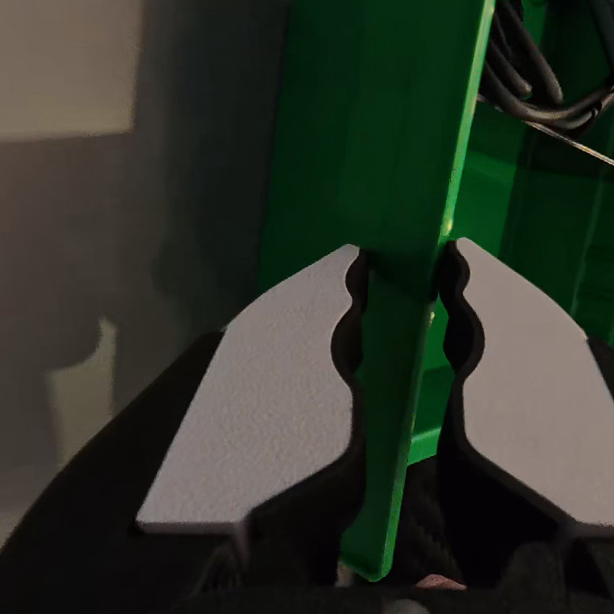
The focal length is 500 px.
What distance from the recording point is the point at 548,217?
0.276 meters

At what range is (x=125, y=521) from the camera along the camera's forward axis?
0.070m

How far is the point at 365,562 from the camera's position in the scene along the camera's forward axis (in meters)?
0.150

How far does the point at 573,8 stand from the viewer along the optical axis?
24.9 centimetres

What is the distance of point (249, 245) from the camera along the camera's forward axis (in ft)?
0.666

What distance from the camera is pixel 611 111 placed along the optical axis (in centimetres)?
24.6

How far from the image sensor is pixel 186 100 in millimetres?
175

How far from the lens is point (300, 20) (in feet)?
0.564

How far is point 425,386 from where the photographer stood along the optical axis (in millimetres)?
264
